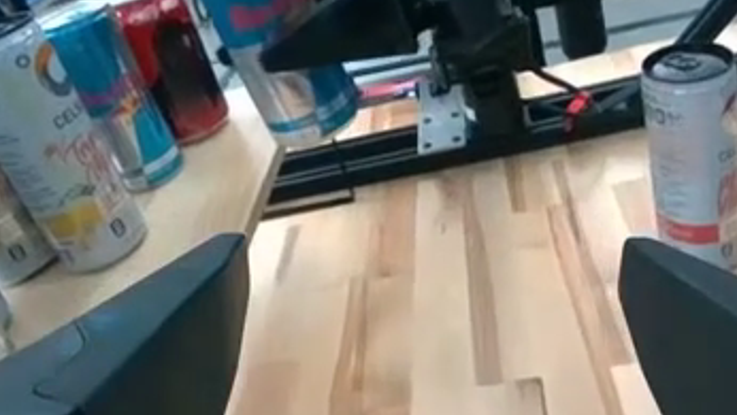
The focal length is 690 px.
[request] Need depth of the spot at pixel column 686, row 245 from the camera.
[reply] 48 cm.
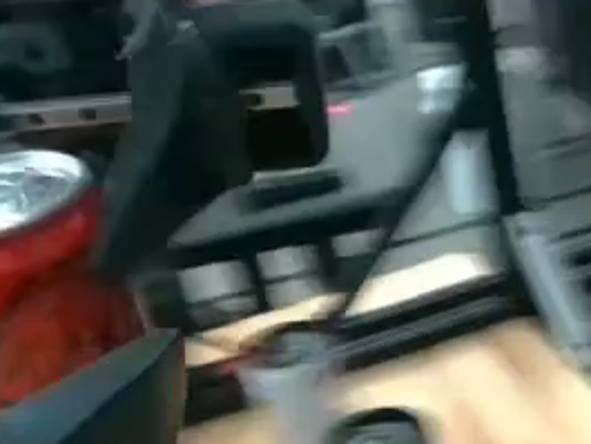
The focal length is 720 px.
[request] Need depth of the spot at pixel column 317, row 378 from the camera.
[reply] 44 cm.
